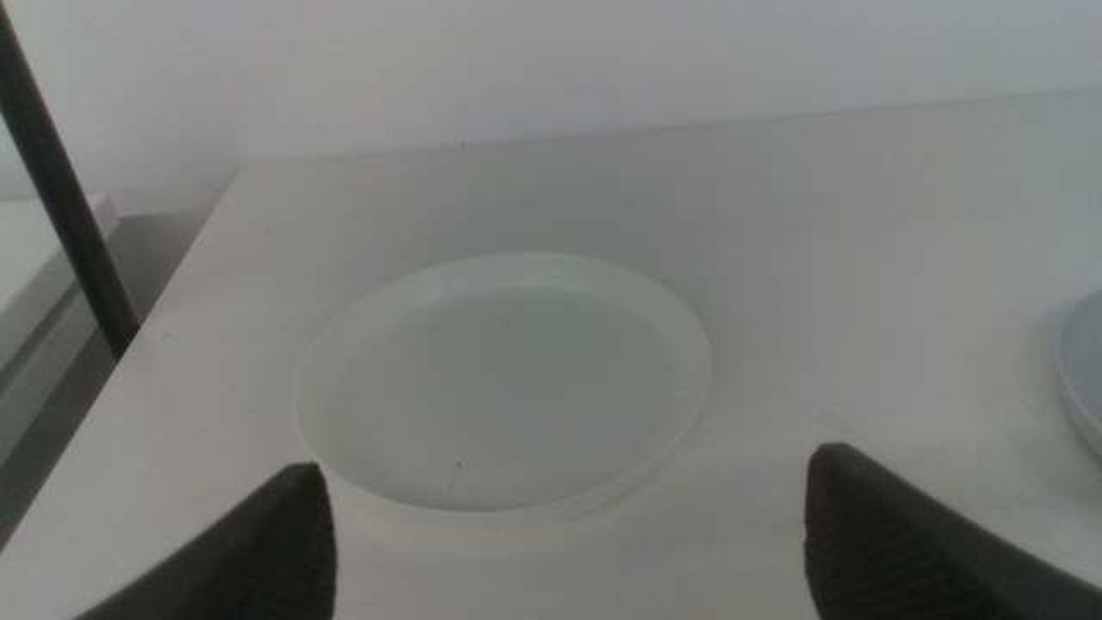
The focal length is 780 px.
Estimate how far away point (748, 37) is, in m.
0.590
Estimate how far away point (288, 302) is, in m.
0.447
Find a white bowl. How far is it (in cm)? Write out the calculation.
Pixel: (501, 383)
Edges: (295, 388), (708, 388)
Size in the image = 708 − 295 = 413 px
True size ≈ 18.3 cm
Distance = focal length × true size ÷ size in the image = 780 × 18.3 ÷ 413 = 34.6 cm
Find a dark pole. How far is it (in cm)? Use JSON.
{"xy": [68, 181], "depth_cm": 38.6}
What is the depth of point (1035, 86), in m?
0.624
